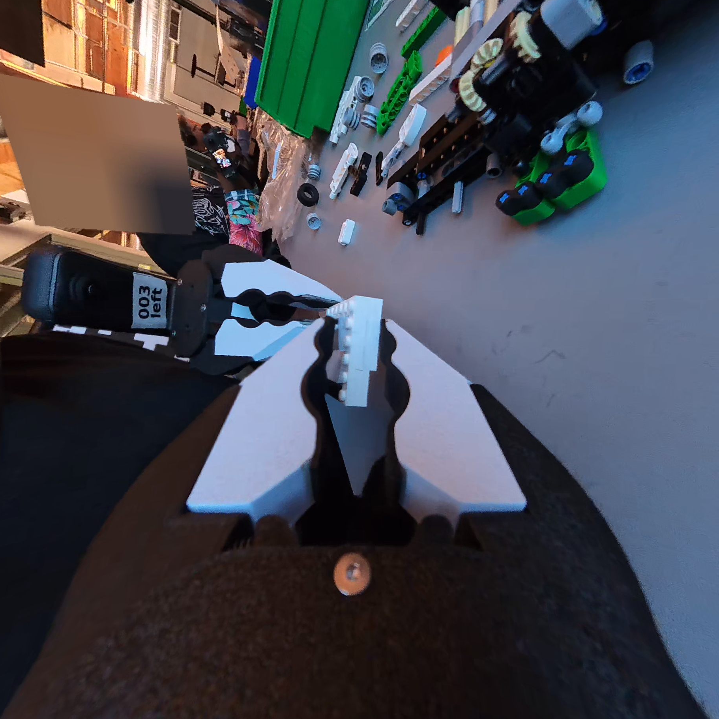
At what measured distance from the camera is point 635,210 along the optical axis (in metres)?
0.102

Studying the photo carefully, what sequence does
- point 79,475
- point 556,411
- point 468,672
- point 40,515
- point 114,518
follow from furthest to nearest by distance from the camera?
1. point 79,475
2. point 40,515
3. point 556,411
4. point 114,518
5. point 468,672

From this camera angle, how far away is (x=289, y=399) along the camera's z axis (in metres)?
0.090

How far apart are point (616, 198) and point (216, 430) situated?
146 mm

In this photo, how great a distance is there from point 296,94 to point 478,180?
381 mm

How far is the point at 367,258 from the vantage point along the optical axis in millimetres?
279

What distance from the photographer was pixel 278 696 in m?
0.039

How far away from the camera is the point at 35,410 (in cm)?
24.9

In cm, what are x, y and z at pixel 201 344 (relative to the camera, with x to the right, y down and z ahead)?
(-11.3, -1.2, 22.5)

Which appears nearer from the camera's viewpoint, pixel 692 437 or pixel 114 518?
pixel 114 518

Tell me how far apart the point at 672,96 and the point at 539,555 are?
5.49 inches

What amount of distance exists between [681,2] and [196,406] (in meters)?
0.360

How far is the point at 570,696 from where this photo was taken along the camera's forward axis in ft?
0.129

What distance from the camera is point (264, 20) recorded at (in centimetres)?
107.6

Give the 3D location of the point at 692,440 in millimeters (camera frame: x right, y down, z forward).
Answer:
(87, 21, 84)

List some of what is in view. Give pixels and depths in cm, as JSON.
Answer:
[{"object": "green bin", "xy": [312, 49], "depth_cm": 38.8}]

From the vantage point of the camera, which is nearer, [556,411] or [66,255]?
[556,411]

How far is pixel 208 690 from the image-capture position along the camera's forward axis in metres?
0.040
